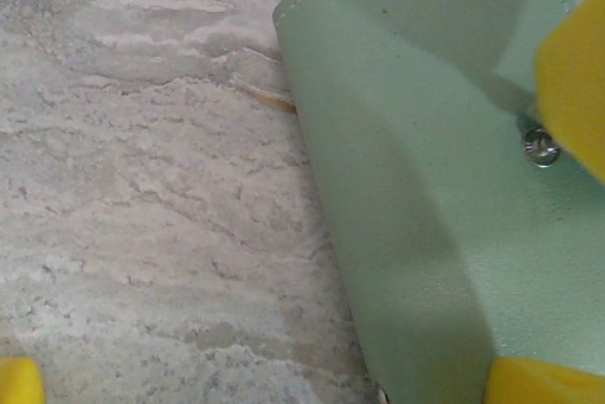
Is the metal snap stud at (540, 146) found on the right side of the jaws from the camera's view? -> yes
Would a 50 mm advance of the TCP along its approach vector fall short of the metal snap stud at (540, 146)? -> no
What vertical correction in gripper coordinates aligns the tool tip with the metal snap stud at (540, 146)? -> up: 42 mm
